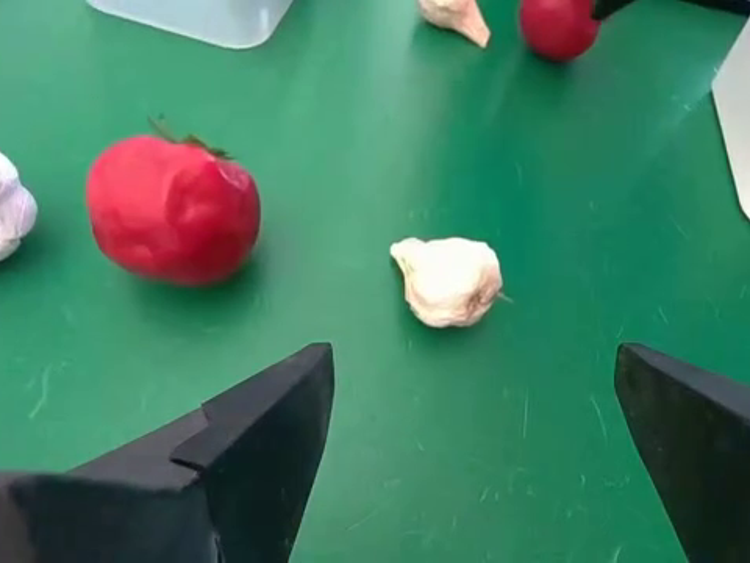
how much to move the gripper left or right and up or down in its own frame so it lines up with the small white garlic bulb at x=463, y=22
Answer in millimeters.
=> Move 14mm to the right and 114mm up.
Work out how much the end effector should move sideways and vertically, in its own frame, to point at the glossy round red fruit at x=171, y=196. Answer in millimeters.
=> Go 112mm to the left and 22mm up.
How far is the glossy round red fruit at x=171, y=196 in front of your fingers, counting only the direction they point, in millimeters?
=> I'd say 101mm.
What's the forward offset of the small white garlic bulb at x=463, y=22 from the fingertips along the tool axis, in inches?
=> Roughly 13.3in ahead of the tips.
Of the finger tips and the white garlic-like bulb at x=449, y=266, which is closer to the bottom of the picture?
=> The finger tips are closer to the bottom edge than the white garlic-like bulb at x=449, y=266.
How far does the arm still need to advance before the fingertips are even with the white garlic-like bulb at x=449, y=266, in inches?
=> About 4.9in, forward only.
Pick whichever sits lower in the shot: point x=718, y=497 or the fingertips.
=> In the shot, point x=718, y=497 appears lower than the fingertips.
